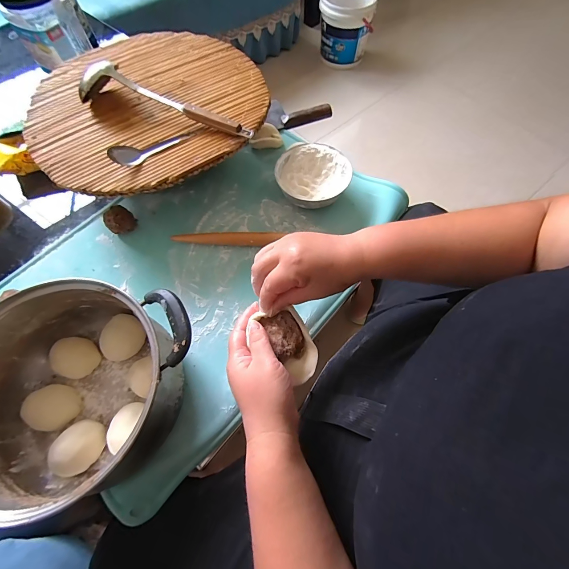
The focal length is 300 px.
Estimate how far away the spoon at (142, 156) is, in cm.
49.0
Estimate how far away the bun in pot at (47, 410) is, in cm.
43.2
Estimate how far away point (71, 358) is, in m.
0.44
